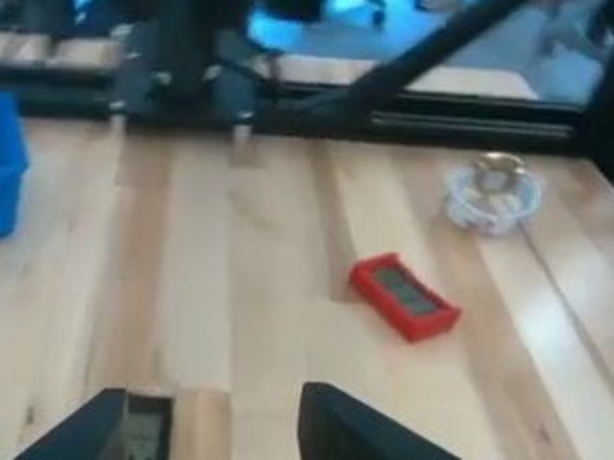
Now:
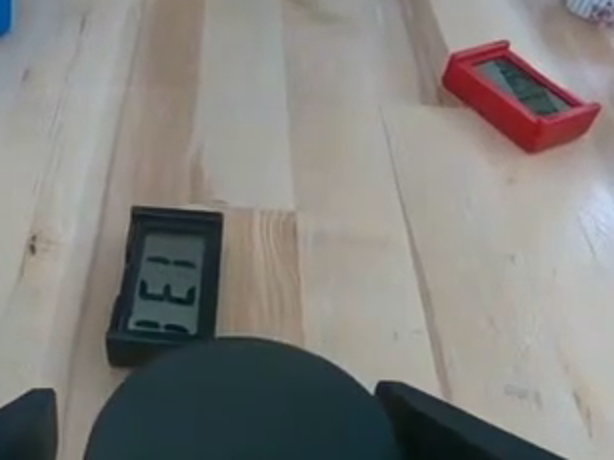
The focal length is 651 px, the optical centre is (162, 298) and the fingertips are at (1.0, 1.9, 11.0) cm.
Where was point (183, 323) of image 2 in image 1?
out of view
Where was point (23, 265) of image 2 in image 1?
[22, 432]
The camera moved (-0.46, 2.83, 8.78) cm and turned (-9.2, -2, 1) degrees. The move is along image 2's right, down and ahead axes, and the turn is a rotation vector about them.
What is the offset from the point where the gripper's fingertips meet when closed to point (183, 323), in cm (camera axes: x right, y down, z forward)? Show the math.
Match in image 1: out of view, so can't triangulate
Depth by eye ≈ 21.4 cm
Right of the camera = (x - centre x) · depth / focal length = (183 - 162) · 21.4 / 651 = 0.7 cm
Down from the camera = (y - centre y) · depth / focal length = (323 - 298) · 21.4 / 651 = 0.8 cm
Offset = (right, down, depth) - fingertips = (0.7, 0.8, 21.4) - (1.0, 1.9, 11.0) = (-0.3, -1.1, 10.4) cm
Would closing now pinch that exact spot? no
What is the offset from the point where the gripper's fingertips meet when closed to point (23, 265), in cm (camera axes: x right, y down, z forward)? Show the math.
Match in image 1: (22, 432)
Lens distortion: small
With the camera's turn undone = (22, 432) rotated by (9.2, 2, -1) degrees = (50, 327)
Shift in y = 327 - 265 = 62 px
Pixels from centre = 327 - 298 = 29 px
Depth = (focal length · move down - pixels from centre · move ahead) / shift = (651 · 2.83 - 29 · 8.78) / 62 = (1842.33 - 254.62) / 62 = 1587.71 / 62 = 25.6 cm
Right of the camera = (x - centre x) · depth / focal length = (23 - 162) · 25.6 / 651 = -5.5 cm
Down from the camera = (y - centre y) · depth / focal length = (265 - 298) · 25.6 / 651 = -1.3 cm
Offset = (right, down, depth) - fingertips = (-5.5, -1.3, 25.6) - (1.0, 1.9, 11.0) = (-6.5, -3.2, 14.6) cm
Would closing now pinch that exact spot? no
